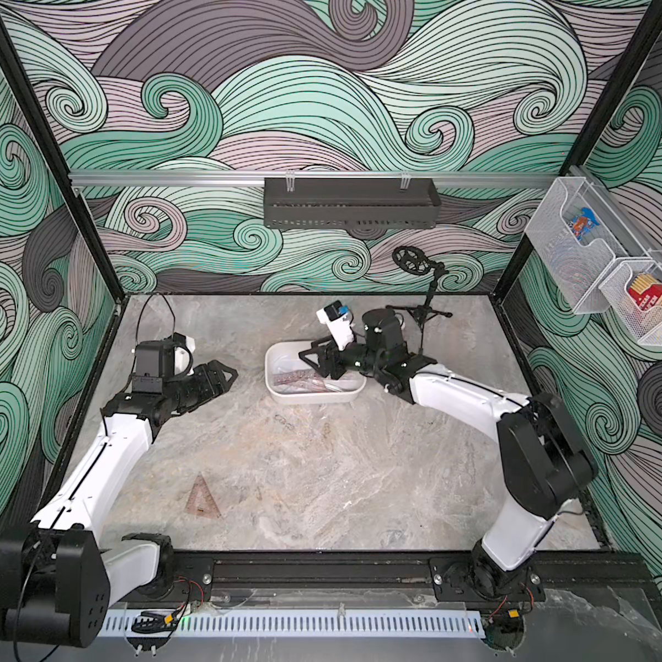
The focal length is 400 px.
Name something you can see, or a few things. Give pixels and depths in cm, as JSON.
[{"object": "blue packet in bin", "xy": [581, 227], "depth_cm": 85.7}, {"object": "black tripod microphone stand", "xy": [415, 261], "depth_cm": 98.4}, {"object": "white perforated cable duct", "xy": [439, 619], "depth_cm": 71.1}, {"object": "red boxes in bin", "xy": [646, 291], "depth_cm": 67.7}, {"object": "pink small triangle ruler", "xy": [201, 500], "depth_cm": 84.6}, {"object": "black front base rail", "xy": [578, 571], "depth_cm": 76.6}]
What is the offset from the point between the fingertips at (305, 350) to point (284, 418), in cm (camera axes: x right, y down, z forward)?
-4.8, 17.2, 9.6
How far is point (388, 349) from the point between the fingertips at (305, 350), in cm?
21.8
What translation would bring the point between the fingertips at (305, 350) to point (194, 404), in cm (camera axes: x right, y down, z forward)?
-21.4, 9.6, -11.9
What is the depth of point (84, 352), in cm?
108.2
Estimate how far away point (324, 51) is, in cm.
78.5
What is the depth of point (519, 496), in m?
0.505
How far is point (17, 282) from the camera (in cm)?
82.6
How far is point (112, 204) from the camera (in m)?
1.046
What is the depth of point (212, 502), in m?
0.844
